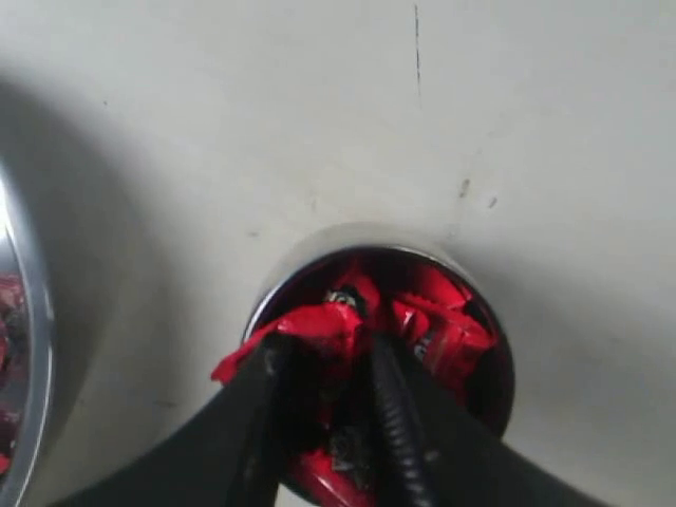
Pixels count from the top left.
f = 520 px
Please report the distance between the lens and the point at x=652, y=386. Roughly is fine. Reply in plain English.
It's 20 cm away.
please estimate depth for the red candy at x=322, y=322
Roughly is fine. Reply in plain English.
Its depth is about 12 cm.
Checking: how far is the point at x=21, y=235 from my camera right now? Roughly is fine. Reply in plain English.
It's roughly 16 cm from the lens.
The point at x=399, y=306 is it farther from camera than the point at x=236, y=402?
Yep.
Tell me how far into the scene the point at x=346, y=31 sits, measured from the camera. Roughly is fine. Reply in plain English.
The camera is 19 cm from the point at x=346, y=31.
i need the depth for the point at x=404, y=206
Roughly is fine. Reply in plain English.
Estimated at 20 cm.
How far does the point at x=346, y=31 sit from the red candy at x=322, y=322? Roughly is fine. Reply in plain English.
Around 12 cm, point to point.
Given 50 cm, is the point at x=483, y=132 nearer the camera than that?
Yep.
